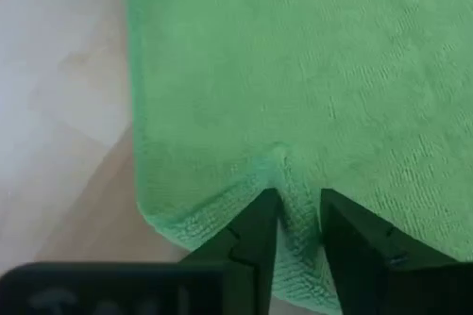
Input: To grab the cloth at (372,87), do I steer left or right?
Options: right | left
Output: right
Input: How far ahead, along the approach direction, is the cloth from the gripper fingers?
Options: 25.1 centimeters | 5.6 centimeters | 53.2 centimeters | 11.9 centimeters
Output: 5.6 centimeters
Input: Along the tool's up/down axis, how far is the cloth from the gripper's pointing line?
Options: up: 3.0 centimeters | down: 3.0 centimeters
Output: up: 3.0 centimeters
